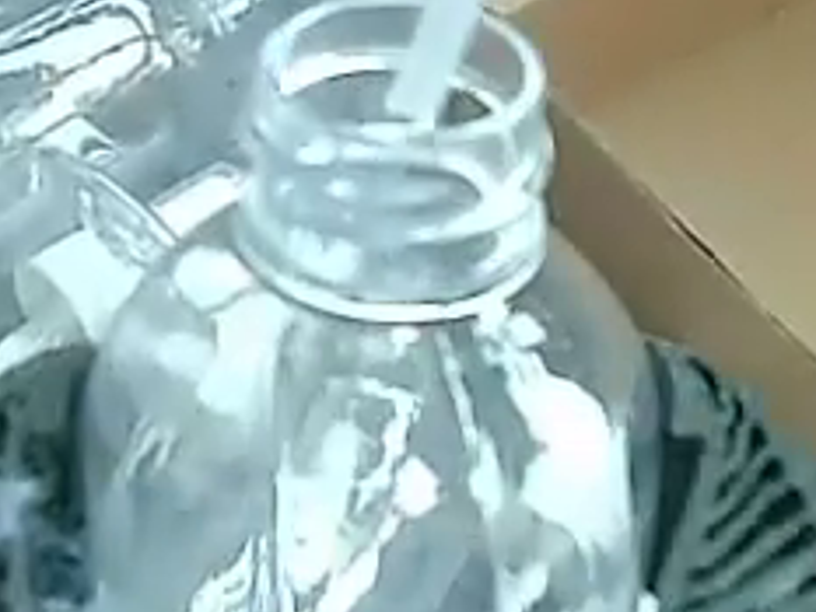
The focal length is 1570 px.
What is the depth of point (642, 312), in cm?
27.2
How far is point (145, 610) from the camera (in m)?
0.112
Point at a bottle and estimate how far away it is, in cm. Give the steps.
Pixel: (358, 407)
Edge pixels: (84, 449), (628, 491)
Size in pixels = sqrt((628 - 84)^2 + (491 - 449)^2) = 546 px
Physical size: about 3.9 cm
Depth = focal length * physical size / size in pixels = 1570 * 3.9 / 546 = 11.2 cm
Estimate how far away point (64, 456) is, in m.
0.109
